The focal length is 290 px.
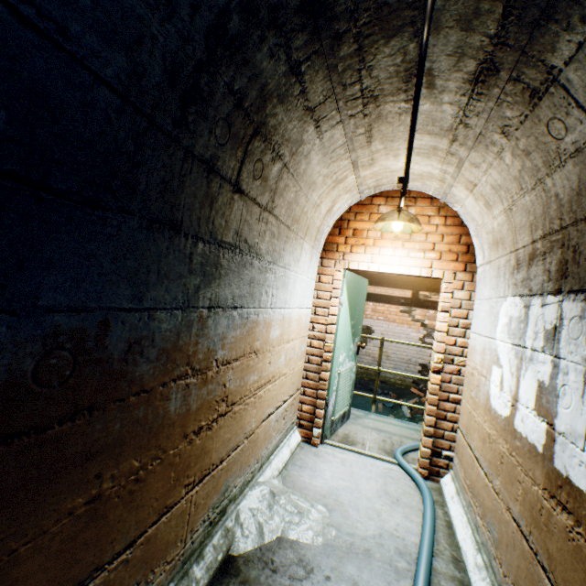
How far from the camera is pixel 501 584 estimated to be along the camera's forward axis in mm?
1714

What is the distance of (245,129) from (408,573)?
9.55ft

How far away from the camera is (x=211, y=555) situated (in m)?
1.78

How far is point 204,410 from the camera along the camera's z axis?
5.25ft

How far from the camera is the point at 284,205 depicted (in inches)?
86.7

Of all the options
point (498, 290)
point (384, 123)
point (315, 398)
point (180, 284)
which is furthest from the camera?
point (315, 398)

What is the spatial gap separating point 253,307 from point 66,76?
4.75 ft

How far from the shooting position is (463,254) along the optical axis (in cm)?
308

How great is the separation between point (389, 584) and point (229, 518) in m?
1.10

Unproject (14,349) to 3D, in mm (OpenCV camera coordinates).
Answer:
(-702, 142, 738)

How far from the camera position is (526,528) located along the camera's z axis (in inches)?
60.2

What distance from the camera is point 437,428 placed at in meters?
3.08

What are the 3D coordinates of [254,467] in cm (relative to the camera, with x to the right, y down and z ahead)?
(-32, 144, 241)

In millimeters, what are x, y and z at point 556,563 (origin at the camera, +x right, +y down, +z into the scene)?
(1144, 1176, 1273)

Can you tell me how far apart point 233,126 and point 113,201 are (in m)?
0.75

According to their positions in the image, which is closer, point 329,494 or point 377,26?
point 377,26

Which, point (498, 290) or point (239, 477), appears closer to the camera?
point (239, 477)

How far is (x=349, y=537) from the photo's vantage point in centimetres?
217

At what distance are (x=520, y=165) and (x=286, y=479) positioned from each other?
10.1ft

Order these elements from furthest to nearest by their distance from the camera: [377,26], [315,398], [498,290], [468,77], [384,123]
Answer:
[315,398], [498,290], [384,123], [468,77], [377,26]

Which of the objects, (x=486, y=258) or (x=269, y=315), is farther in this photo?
(x=486, y=258)

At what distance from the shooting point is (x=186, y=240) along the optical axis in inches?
50.7

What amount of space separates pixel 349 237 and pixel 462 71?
1.97 m
